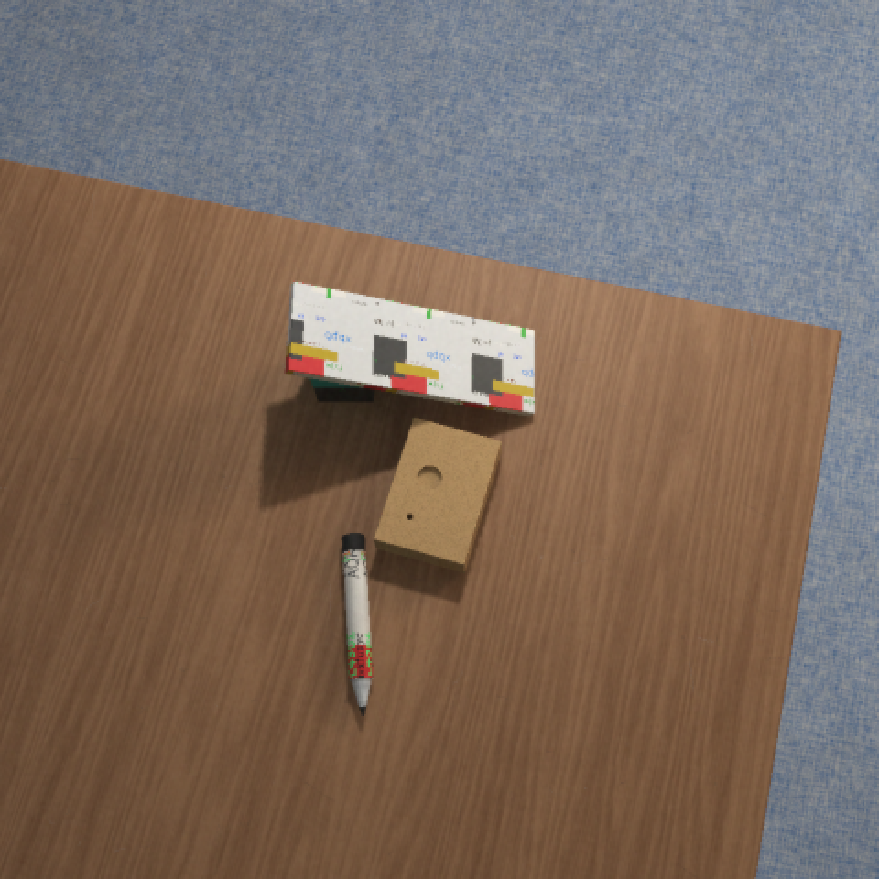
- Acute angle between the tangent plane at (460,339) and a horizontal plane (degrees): 26
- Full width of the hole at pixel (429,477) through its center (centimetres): 2.0
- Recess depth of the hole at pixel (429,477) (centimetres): 0.5
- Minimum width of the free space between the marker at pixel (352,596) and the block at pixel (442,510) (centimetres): 0.8
